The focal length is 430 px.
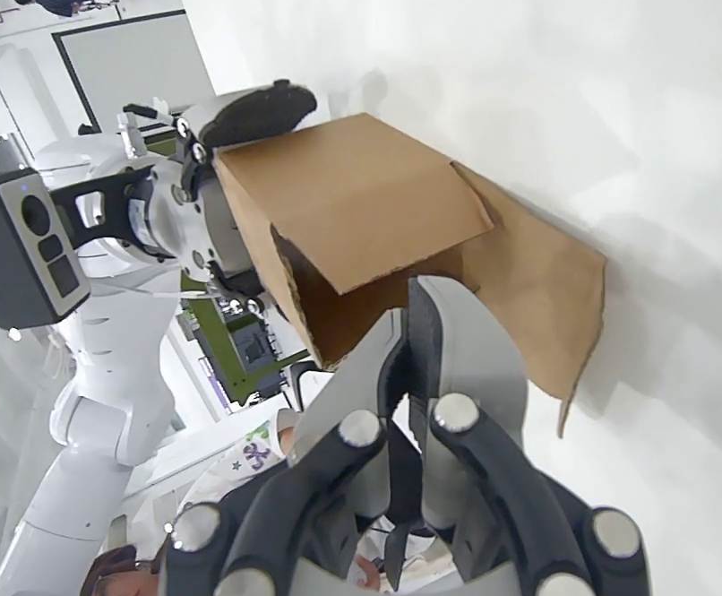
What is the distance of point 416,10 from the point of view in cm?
15.0

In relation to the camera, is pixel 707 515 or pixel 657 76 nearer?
pixel 657 76

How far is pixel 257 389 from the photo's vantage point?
1181 millimetres

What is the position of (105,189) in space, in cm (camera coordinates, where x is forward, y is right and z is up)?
(26.2, -14.7, 6.3)

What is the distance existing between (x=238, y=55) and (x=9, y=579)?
1.932 feet

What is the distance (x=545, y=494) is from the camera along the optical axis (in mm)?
64

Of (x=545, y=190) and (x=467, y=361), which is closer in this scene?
(x=467, y=361)

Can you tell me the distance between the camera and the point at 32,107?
504.6 centimetres

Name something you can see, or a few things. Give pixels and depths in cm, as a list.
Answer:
- carton (348, 210): 15.5 cm

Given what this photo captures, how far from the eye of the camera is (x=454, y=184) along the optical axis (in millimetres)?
161

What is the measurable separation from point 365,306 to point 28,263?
14.7cm

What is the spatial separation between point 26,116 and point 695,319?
6.618m

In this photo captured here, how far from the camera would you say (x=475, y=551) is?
7.6 centimetres

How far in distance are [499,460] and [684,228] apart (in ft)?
0.235

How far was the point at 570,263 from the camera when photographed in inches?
4.90

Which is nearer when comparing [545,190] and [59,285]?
[545,190]

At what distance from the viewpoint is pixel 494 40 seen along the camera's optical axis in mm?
121

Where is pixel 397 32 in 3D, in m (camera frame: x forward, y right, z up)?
(0.167, 0.014, 0.107)
